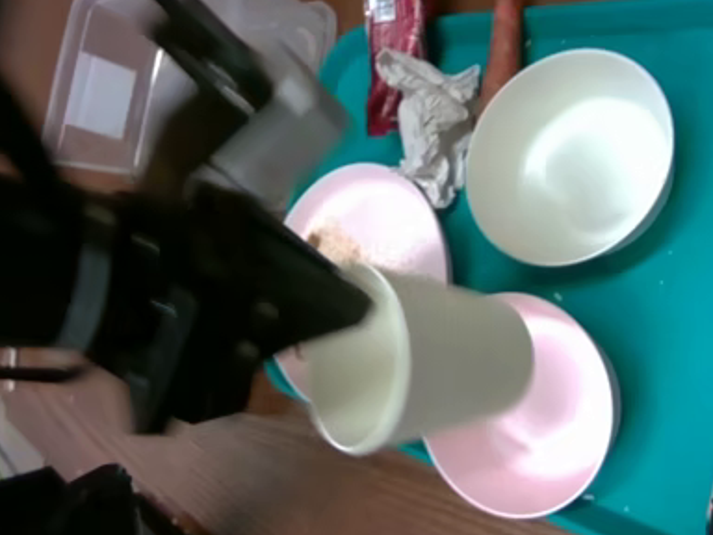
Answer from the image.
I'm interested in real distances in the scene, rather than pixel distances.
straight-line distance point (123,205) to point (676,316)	10.6 in
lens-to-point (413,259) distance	16.9 in
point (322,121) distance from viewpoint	8.1 in
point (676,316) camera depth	12.0 in
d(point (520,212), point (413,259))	3.8 in
